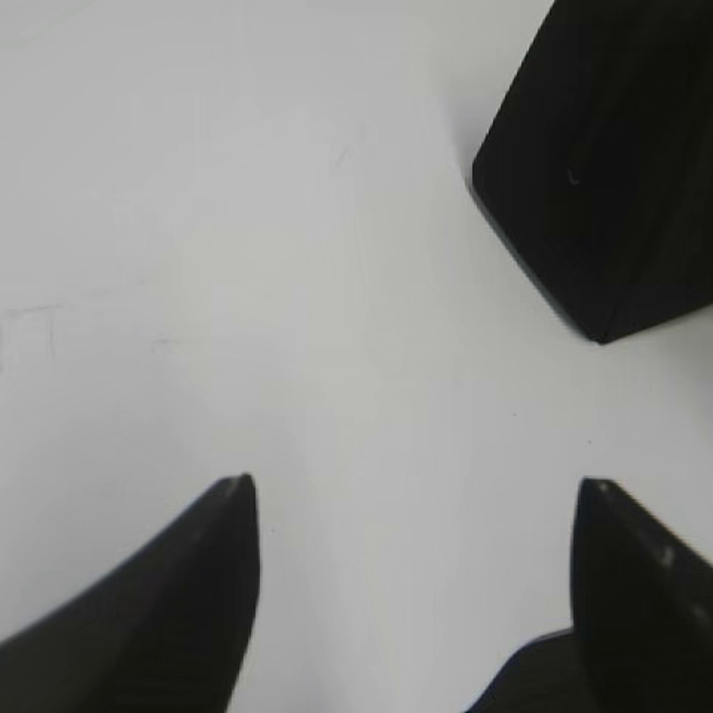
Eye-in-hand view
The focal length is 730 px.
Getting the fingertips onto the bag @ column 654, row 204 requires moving twelve centimetres to the right, one centimetre up and twenty-five centimetres forward.
